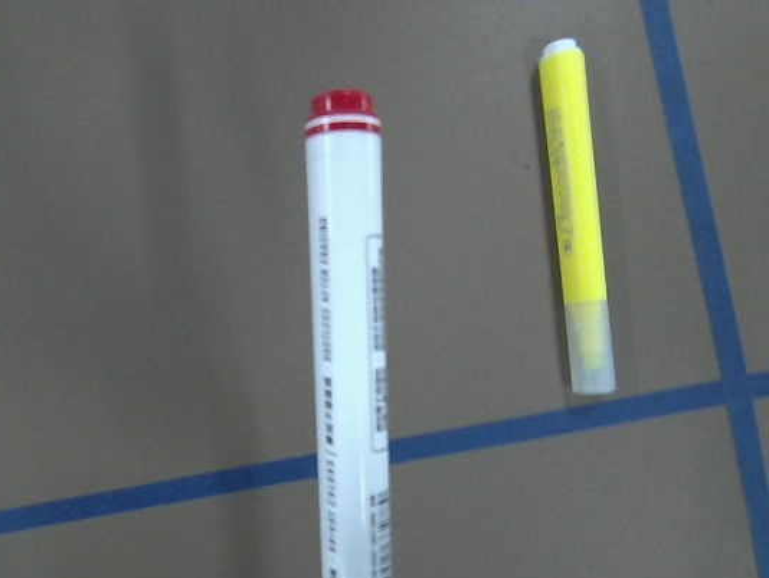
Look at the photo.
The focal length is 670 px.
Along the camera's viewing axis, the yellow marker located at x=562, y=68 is 24.0 centimeters out.
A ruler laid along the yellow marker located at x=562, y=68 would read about 12.9 centimeters.
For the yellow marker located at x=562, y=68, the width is 1.4 centimeters.
